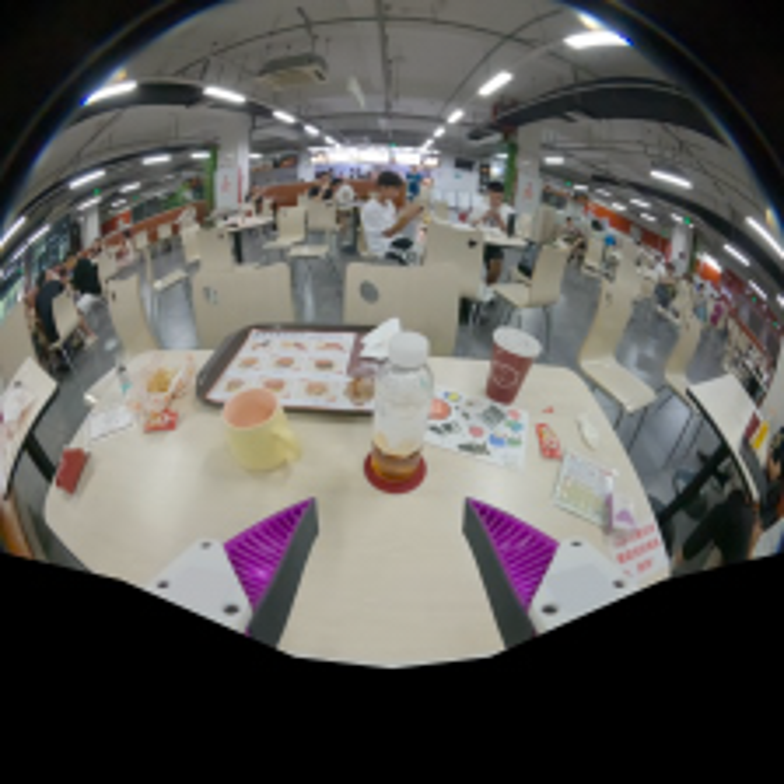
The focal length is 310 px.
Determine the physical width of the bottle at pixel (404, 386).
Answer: Approx. 5.8 cm
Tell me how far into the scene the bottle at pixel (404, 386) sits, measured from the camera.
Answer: Approx. 31.3 cm
